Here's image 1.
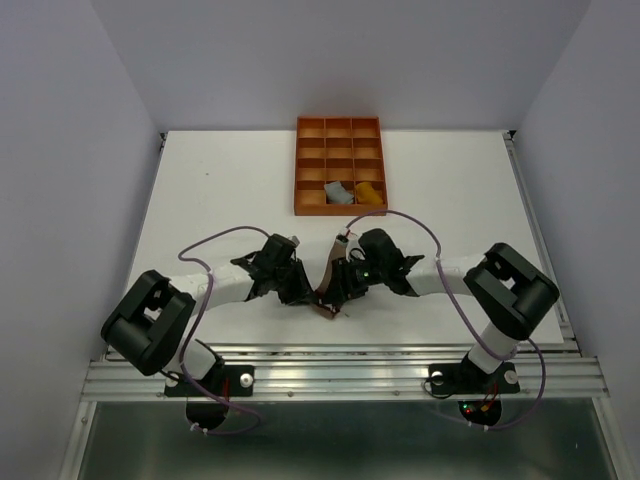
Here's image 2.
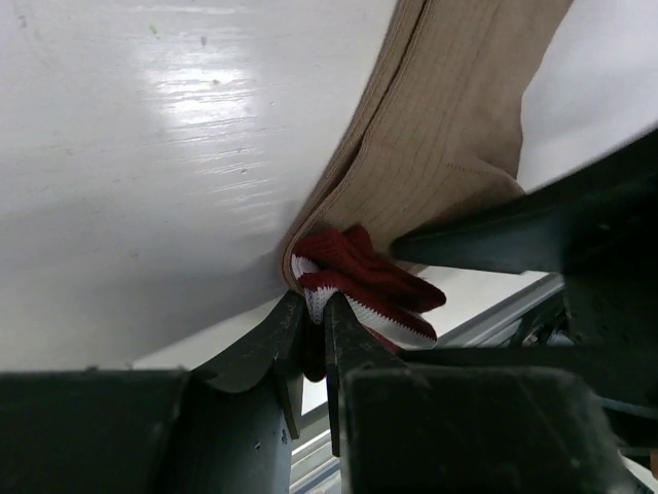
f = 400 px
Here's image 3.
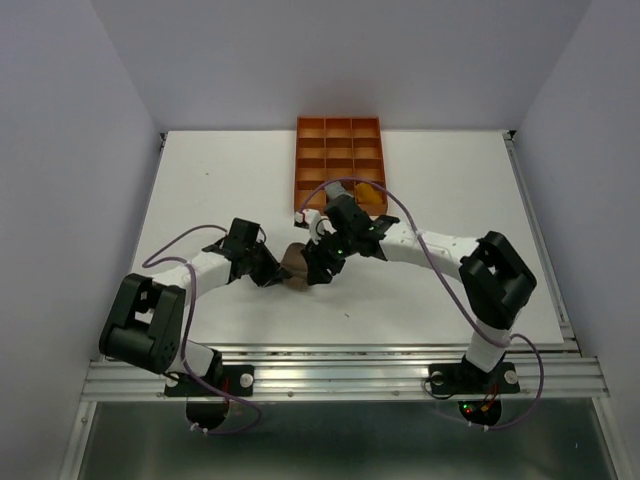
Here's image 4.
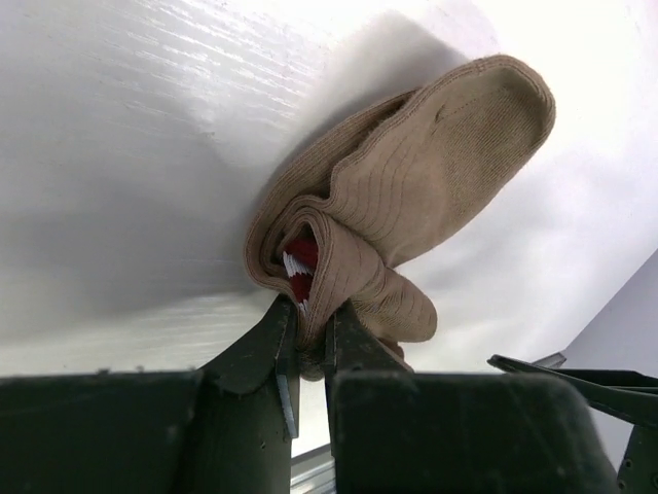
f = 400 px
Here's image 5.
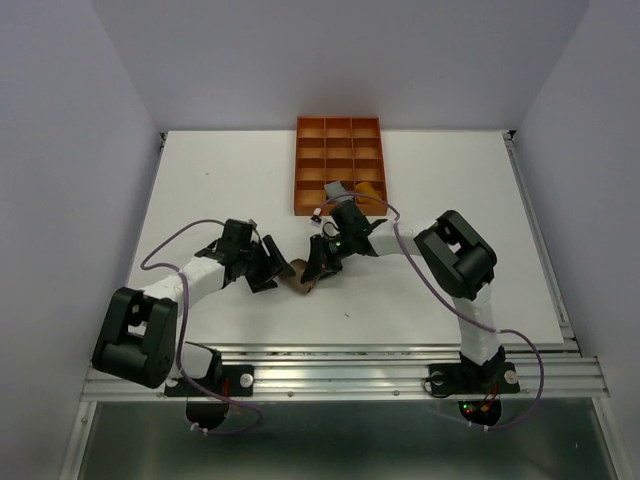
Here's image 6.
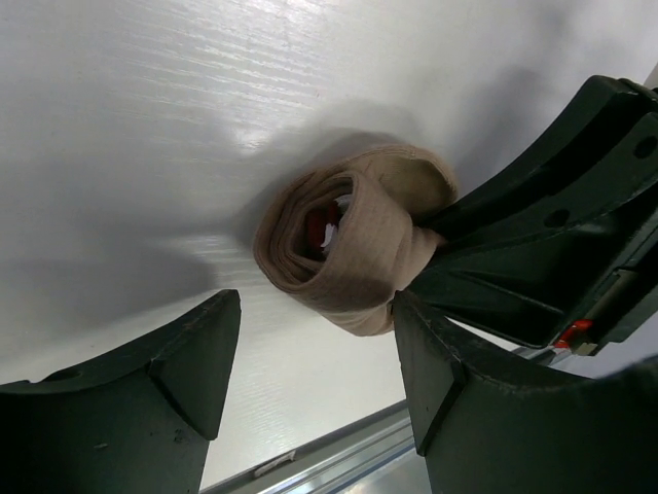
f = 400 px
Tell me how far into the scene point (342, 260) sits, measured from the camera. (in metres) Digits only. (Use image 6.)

0.139

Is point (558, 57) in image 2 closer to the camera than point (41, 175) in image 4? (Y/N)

N

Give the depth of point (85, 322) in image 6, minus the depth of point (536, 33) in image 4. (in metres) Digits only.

-0.020

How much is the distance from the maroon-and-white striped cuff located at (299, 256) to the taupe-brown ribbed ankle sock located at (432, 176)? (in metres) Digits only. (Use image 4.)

0.053

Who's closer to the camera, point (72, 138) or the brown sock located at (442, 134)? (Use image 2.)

point (72, 138)

